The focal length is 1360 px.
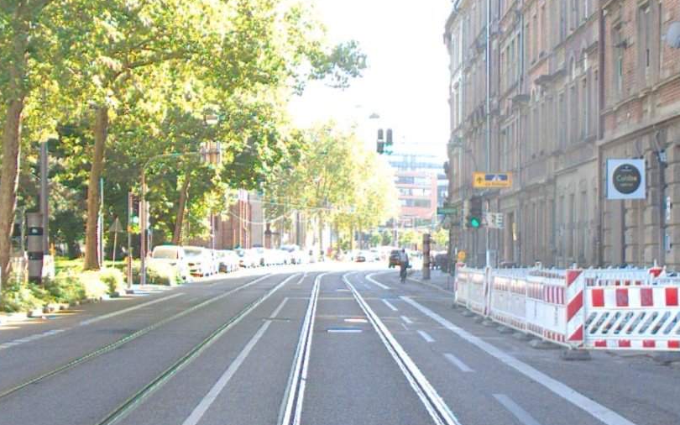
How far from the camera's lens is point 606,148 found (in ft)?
123

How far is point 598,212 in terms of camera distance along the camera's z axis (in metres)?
39.4

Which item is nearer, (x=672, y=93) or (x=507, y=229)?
(x=672, y=93)

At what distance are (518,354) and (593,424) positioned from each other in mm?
7948

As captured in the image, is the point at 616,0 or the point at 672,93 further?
the point at 616,0

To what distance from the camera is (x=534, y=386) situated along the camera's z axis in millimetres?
14936

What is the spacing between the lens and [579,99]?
41.5 m

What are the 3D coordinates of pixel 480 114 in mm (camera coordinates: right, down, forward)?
(6934, -4587, 66948)

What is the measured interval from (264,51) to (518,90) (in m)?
18.9

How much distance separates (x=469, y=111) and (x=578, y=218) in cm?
3391

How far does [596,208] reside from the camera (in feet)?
129

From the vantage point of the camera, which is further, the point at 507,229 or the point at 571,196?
the point at 507,229

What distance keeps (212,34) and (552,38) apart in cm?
1413

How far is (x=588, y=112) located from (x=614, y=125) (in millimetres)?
3580

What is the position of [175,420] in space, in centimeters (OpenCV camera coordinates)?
(-142, 172, 1177)

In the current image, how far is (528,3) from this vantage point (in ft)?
170

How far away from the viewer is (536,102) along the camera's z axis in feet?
165

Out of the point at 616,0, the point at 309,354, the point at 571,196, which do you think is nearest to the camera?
the point at 309,354

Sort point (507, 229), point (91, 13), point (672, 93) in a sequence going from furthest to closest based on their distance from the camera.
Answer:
point (507, 229) → point (672, 93) → point (91, 13)

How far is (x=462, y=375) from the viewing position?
1619 cm

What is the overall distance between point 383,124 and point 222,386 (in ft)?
112

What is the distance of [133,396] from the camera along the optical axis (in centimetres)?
1370

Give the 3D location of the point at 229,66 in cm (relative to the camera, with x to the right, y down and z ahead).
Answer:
(-333, -418, 4102)
